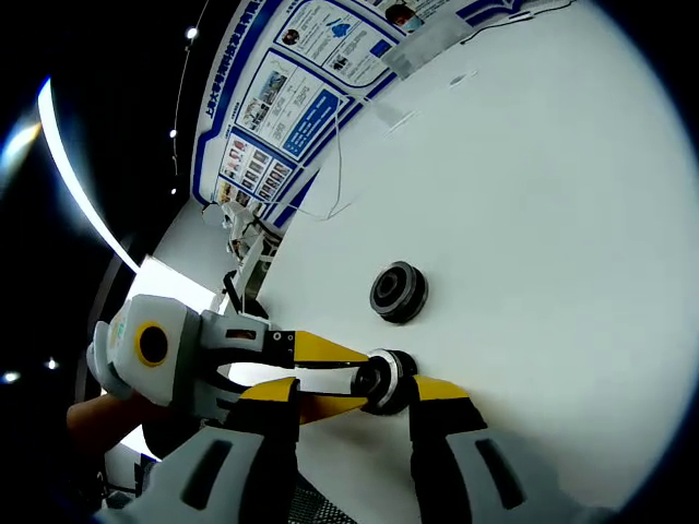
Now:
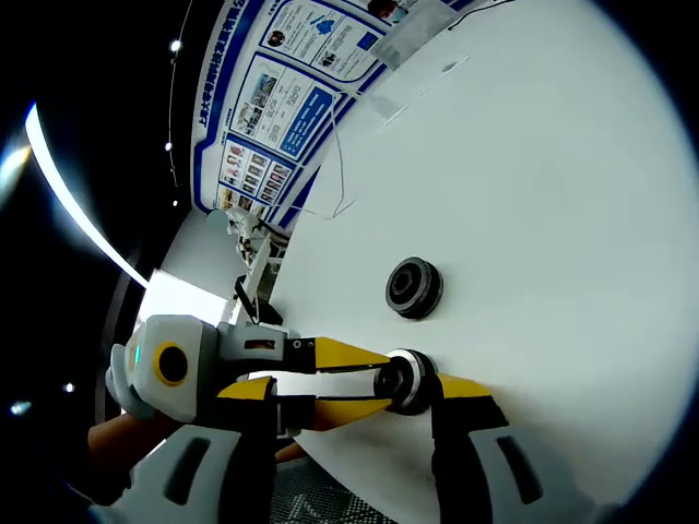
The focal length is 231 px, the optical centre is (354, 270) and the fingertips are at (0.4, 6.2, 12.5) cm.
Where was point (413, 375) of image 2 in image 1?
[390, 375]
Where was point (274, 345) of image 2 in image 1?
[255, 336]
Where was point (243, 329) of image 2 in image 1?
[226, 318]
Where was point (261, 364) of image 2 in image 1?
[241, 353]
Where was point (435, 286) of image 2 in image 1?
[420, 290]
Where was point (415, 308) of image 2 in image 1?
[398, 311]
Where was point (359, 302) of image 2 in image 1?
[343, 304]
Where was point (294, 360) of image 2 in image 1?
[272, 352]
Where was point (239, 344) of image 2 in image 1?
[221, 332]
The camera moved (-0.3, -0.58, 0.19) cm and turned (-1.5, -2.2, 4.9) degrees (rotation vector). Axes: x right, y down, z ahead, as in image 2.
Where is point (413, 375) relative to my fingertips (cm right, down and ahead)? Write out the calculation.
Match in image 1: (390, 375)
Lens distortion: too large to triangulate
Depth ~ 12.1 cm
Right of the camera ~ 3.4 cm
Down from the camera ~ 6.1 cm
Offset = (right, down, depth) - fingertips = (3.4, 6.1, 12.1) - (0.4, 6.2, 12.5) = (3.0, -0.1, -0.4) cm
Between the fingers? maybe
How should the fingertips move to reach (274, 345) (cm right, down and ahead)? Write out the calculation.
Match in image 1: (255, 336)
Lens distortion: too large to triangulate
Depth ~ 14.5 cm
Right of the camera ~ -5.4 cm
Down from the camera ~ 5.1 cm
Offset = (right, down, depth) - fingertips = (-5.4, 5.1, 14.5) - (0.4, 6.2, 12.5) = (-5.8, -1.1, 2.0) cm
Between the fingers? no
